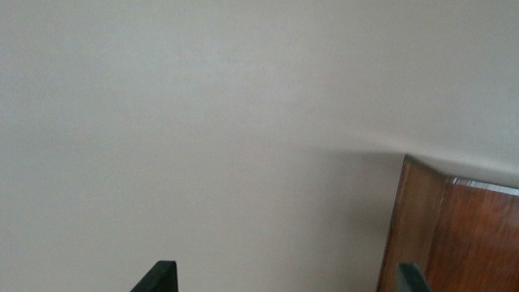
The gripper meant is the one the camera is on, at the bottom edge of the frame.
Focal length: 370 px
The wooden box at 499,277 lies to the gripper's right.
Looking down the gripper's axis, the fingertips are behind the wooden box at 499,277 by 0.217 meters.
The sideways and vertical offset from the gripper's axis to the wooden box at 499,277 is 0.210 meters to the right and 0.100 meters down.
